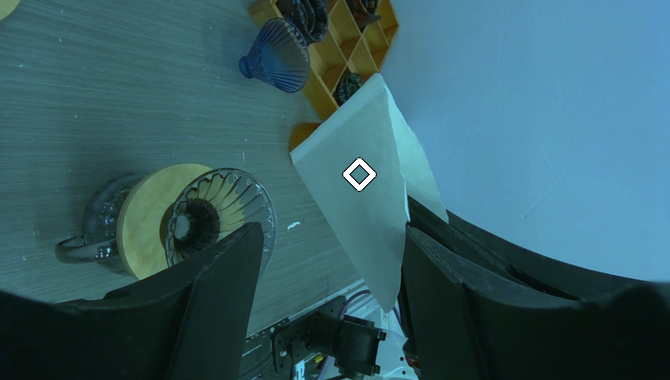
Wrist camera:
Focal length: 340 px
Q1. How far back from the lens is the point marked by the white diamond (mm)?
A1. 158 millimeters.

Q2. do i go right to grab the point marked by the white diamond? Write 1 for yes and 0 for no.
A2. 1

